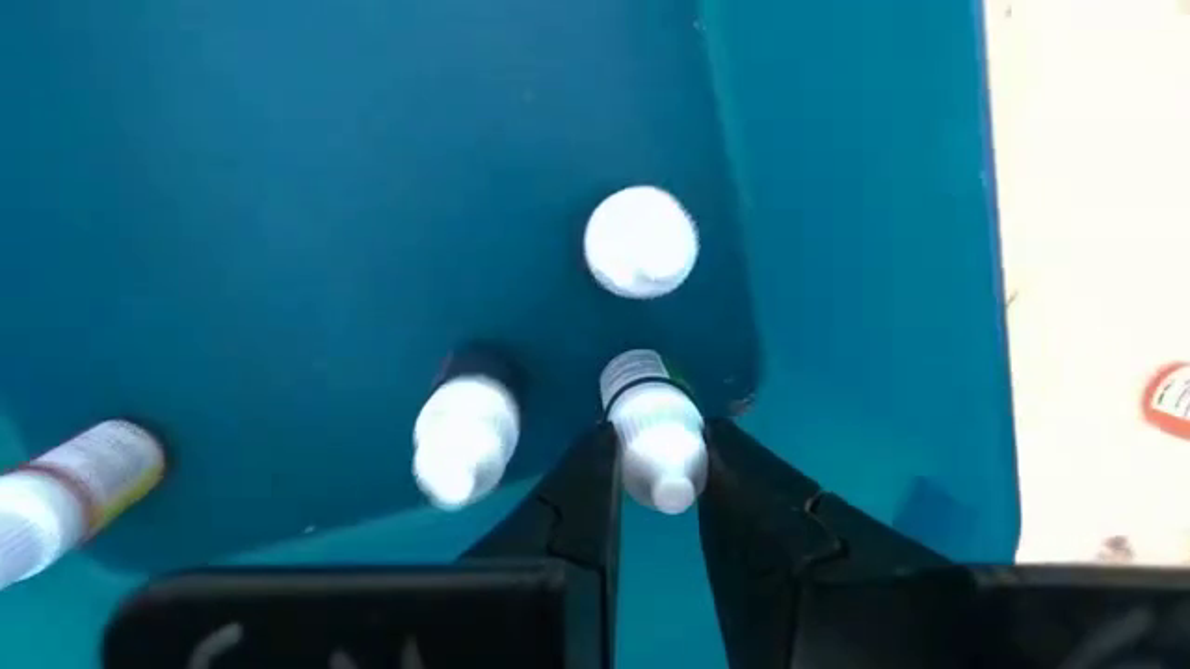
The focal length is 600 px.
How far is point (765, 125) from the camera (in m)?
0.12
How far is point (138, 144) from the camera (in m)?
0.12
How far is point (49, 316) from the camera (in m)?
0.12
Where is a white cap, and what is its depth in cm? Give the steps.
Position in the image: (43, 511)
Endpoints: (43, 474), (43, 569)
Span in the image = 569 − 474 = 95 px
Actual span ≈ 1.7 cm
Distance from the camera = focal length × actual span ÷ span in the image = 600 × 1.7 ÷ 95 = 10.7 cm
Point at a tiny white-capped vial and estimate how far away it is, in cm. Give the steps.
Position in the image: (469, 419)
Endpoints: (423, 409), (511, 453)
Span in the image = √((511 − 423)² + (453 − 409)²) = 98 px
Actual span ≈ 1.9 cm
Distance from the camera = focal length × actual span ÷ span in the image = 600 × 1.9 ÷ 98 = 11.6 cm
